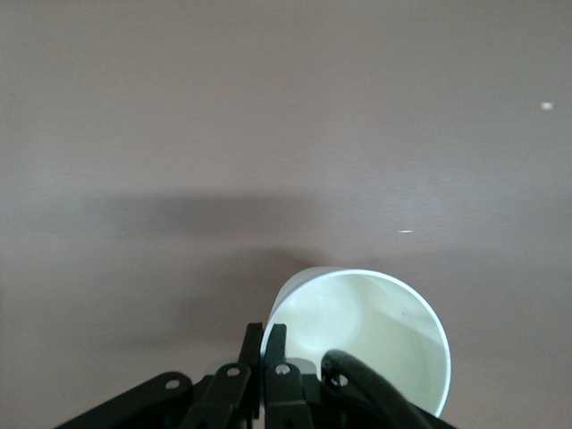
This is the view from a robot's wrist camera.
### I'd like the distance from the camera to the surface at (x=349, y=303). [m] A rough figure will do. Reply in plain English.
The camera is 0.21 meters from the surface at (x=349, y=303).

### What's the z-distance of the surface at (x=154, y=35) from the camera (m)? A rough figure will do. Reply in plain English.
Depth: 0.24 meters.

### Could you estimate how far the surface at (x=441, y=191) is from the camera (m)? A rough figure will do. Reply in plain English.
Its depth is about 0.23 meters.

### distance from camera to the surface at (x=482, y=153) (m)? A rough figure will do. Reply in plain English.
I'd estimate 0.23 meters.

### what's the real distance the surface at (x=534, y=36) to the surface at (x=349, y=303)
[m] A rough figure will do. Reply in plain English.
roughly 0.21 meters

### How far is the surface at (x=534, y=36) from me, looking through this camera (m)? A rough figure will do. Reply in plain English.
About 0.23 meters.

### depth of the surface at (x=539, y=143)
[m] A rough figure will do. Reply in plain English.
I'd estimate 0.23 meters.

